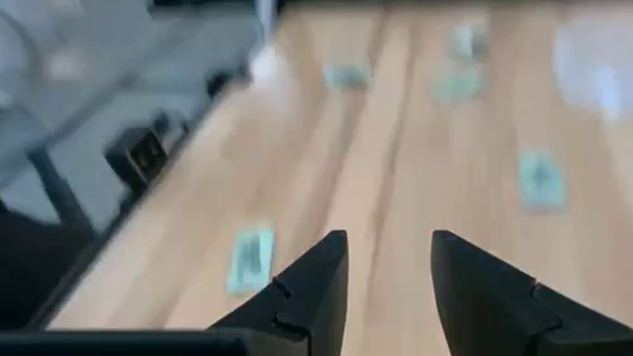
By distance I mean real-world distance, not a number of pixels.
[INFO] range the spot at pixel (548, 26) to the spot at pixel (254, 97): 39.2cm
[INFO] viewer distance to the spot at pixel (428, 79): 47.6cm
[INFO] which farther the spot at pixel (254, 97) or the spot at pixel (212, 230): The spot at pixel (254, 97)
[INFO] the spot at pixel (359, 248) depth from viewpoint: 32.1cm
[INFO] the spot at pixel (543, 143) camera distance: 36.7cm
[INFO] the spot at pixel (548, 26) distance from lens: 52.2cm
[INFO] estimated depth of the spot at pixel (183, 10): 77.6cm
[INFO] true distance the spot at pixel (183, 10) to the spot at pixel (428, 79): 51.5cm
